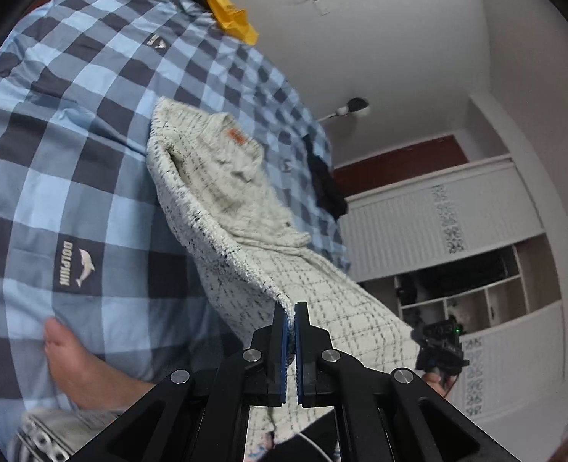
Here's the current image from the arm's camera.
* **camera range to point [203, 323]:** 33 cm.
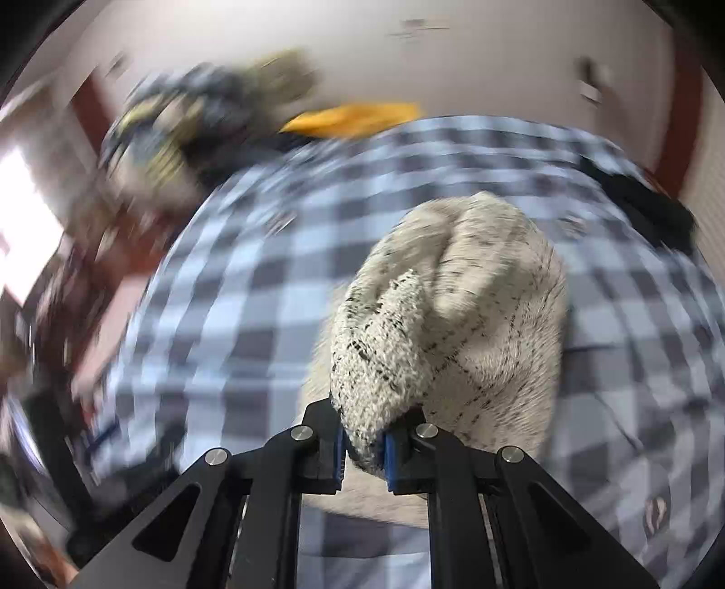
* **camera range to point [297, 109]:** 145 cm.
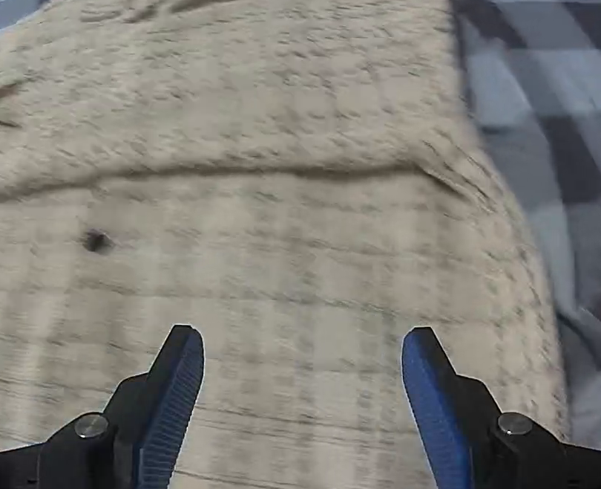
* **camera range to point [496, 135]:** 29 cm.
